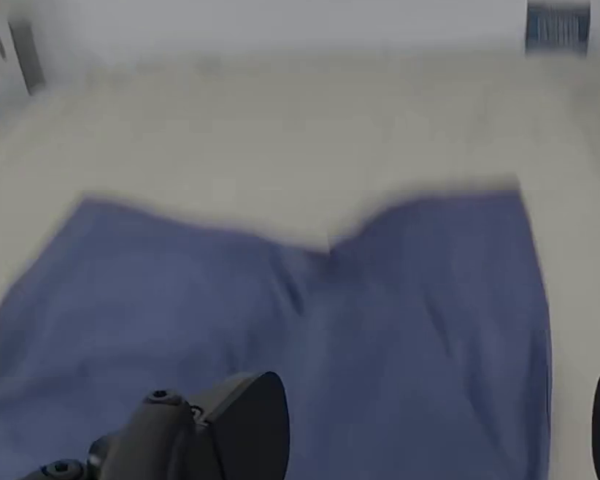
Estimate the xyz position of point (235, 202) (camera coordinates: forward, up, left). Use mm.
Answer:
(531, 46, 83)

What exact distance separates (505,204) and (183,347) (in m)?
0.362

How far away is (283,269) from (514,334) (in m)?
0.229

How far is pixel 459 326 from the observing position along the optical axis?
323 mm

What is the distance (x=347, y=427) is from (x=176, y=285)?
0.236 m

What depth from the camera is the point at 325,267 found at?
41.2 centimetres

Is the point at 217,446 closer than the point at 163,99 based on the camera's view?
Yes

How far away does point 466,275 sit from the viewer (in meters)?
0.354

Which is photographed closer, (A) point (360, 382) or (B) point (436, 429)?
(B) point (436, 429)

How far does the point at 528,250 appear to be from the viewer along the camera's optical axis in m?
0.358

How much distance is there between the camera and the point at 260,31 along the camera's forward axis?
112.5 cm

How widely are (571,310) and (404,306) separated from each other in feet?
0.487

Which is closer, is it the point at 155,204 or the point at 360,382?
the point at 360,382

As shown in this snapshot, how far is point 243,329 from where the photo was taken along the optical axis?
1.252 feet

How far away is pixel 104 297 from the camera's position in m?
0.449

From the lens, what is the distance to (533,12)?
83.6 cm

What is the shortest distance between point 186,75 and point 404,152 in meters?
0.733

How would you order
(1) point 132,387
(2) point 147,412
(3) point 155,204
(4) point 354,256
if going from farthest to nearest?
(3) point 155,204
(4) point 354,256
(1) point 132,387
(2) point 147,412

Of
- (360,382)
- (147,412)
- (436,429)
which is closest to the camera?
(147,412)

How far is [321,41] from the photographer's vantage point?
3.578ft

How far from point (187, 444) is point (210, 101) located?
0.836 metres

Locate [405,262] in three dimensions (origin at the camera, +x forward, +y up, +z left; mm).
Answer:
(386, -22, -99)

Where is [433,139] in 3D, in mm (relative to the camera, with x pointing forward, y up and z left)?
(551, 143, -184)
